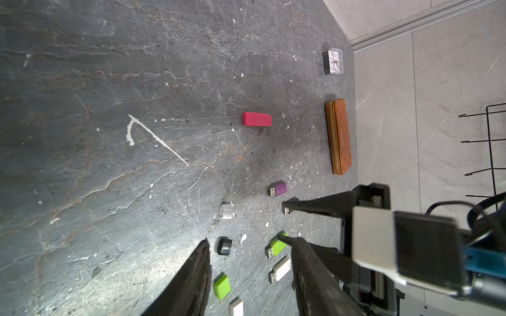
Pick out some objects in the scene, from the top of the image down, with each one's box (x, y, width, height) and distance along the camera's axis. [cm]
small clear plastic box: [323, 48, 21, 27]; 47.0 cm
brown leather case: [326, 99, 26, 76]; 46.5 cm
red eraser: [243, 112, 29, 14]; 25.3 cm
small clear plastic box: [220, 204, 13, 15]; 22.2 cm
green usb cap: [267, 232, 21, 26]; 28.9 cm
black plastic cap: [218, 238, 14, 17]; 21.4 cm
white usb cap: [269, 257, 22, 26]; 29.6 cm
green usb cap: [214, 274, 17, 26]; 21.0 cm

